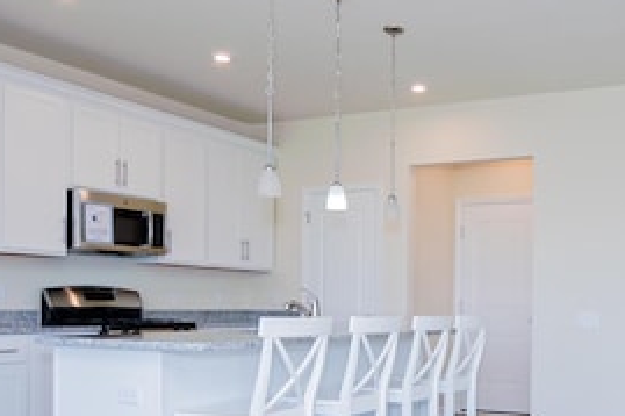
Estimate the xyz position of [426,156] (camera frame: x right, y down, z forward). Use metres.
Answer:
(1.02, -0.44, 6.75)

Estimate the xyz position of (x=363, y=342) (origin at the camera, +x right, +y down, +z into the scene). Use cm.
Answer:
(28, 74, 412)

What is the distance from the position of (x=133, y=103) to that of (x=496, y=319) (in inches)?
151

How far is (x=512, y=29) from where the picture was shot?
477 centimetres

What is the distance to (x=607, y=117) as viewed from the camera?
5835 mm

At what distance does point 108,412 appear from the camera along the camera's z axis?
3569 millimetres

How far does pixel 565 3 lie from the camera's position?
4.32 metres

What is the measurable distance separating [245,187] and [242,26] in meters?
2.32

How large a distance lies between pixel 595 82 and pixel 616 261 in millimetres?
1397

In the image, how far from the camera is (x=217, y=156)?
6964 mm

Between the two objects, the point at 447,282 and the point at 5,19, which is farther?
the point at 447,282

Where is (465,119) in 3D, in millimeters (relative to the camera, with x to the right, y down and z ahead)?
(1336, -756, 6567)

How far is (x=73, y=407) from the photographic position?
3.67 m

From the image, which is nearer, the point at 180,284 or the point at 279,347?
the point at 279,347

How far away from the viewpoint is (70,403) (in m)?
3.68

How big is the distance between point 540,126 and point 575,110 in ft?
1.03

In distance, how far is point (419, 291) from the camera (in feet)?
24.2

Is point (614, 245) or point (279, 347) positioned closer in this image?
point (279, 347)

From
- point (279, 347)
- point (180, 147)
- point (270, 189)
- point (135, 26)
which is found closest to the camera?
point (279, 347)

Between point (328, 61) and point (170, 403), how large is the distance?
3020 millimetres

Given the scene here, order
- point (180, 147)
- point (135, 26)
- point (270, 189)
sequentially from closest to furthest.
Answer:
point (270, 189) < point (135, 26) < point (180, 147)

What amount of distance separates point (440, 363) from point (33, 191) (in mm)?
2908

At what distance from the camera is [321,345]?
3.40 metres
